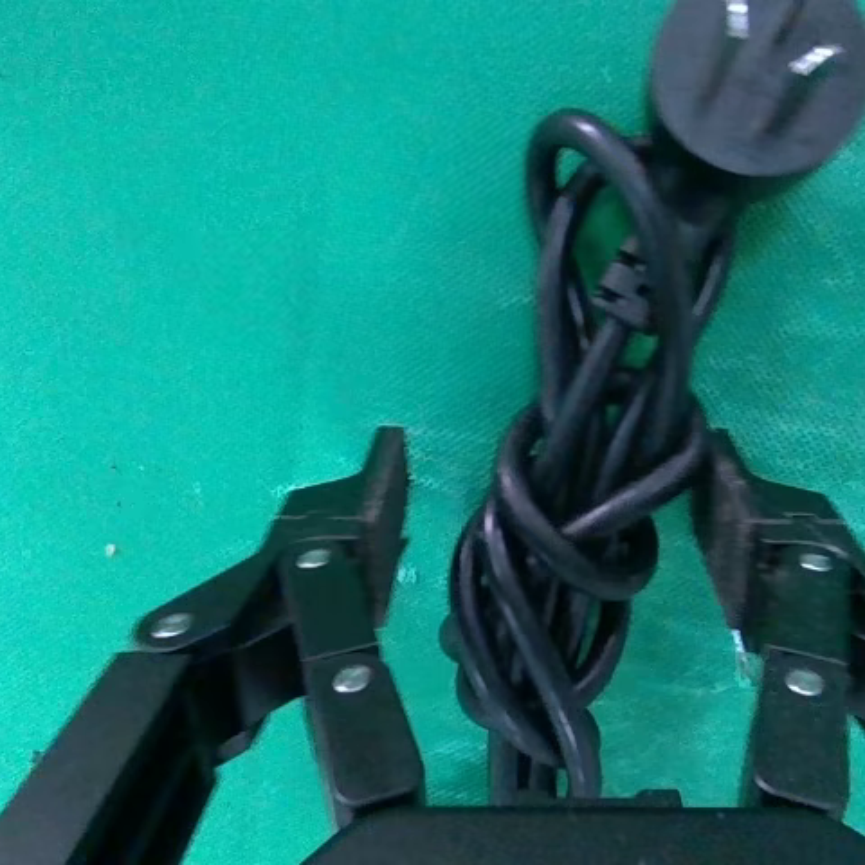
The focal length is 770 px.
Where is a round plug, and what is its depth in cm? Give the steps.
Pixel: (763, 81)
Edge pixels: (649, 113), (864, 113)
Span in the image = 864 − 649 = 215 px
Real span ≈ 3.2 cm
Distance from the camera = focal length × real span / span in the image = 770 × 3.2 / 215 = 11.5 cm
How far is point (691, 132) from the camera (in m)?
0.122
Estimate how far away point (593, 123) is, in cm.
13.2
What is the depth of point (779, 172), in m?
0.122
